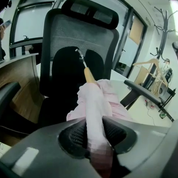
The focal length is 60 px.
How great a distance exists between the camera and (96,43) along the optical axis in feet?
1.004

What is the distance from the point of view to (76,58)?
0.300 meters

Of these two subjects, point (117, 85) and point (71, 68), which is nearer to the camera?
point (71, 68)

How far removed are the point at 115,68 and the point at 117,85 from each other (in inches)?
40.57

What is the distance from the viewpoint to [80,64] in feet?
1.043

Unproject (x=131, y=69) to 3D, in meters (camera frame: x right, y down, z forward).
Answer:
(1.526, -0.743, 1.653)

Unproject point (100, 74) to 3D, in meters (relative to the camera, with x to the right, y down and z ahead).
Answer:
(0.077, -0.101, 0.380)

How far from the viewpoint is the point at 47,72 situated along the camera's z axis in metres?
0.286

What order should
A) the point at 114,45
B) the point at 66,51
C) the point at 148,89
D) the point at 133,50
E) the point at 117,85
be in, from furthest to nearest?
1. the point at 148,89
2. the point at 133,50
3. the point at 117,85
4. the point at 114,45
5. the point at 66,51

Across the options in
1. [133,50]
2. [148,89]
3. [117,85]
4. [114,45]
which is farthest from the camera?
[148,89]

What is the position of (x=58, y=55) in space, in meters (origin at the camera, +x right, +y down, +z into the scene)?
(-0.166, -0.177, 0.265)

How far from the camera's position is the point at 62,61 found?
0.283m

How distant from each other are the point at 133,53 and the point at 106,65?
1917mm

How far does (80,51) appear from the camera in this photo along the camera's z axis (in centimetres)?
29.2

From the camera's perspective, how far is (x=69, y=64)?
0.988 feet

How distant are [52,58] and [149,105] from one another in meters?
2.378

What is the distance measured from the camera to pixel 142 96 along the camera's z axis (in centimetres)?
153.4

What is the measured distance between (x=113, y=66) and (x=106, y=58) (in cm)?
127.1

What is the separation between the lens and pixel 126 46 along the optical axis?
113.1cm

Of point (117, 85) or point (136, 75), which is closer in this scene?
point (117, 85)

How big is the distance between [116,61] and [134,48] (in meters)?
0.872

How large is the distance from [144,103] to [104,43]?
1.999m

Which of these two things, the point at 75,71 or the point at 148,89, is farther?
the point at 148,89
